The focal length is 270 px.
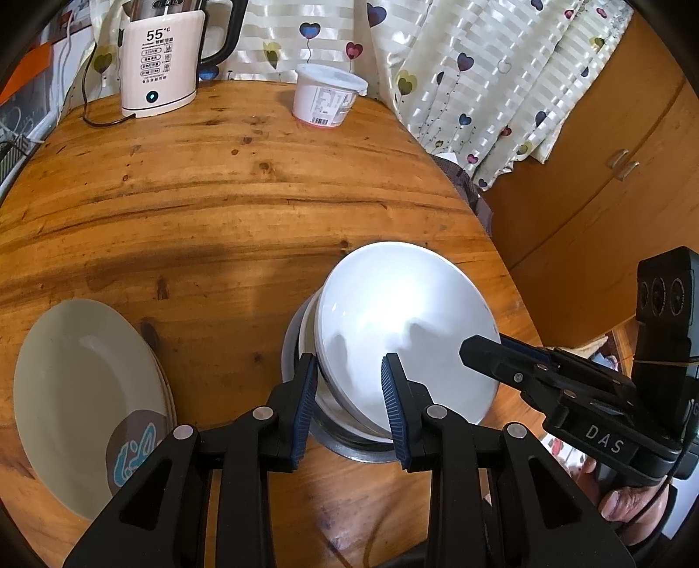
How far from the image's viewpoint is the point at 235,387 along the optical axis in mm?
168

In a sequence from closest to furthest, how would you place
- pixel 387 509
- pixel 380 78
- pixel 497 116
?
pixel 387 509, pixel 380 78, pixel 497 116

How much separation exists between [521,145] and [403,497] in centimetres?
101.2

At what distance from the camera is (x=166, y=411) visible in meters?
0.12

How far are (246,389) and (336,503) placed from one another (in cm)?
10.7

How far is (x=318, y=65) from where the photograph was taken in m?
0.33

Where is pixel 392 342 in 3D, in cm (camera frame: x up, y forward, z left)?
(-3.3, 17.7, -3.0)

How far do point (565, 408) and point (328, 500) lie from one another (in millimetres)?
160

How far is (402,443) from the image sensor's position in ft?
0.23

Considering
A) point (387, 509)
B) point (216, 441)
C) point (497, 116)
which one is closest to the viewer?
point (216, 441)

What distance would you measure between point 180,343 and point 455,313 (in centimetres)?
19.5

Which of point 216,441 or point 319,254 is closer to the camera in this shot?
point 216,441

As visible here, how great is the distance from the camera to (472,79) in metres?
0.57

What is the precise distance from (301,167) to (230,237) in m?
0.14

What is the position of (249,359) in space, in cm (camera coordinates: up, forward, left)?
(-4.8, 18.1, 7.1)

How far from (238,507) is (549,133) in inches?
43.88

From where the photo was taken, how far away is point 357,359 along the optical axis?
152 millimetres

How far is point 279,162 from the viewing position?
295mm

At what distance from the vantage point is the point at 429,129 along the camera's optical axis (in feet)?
2.48

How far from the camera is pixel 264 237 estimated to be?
0.774ft

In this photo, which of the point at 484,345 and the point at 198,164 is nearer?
the point at 484,345

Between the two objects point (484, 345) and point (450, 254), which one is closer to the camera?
point (484, 345)

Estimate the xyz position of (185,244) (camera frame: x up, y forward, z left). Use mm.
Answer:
(43, 203, 142)
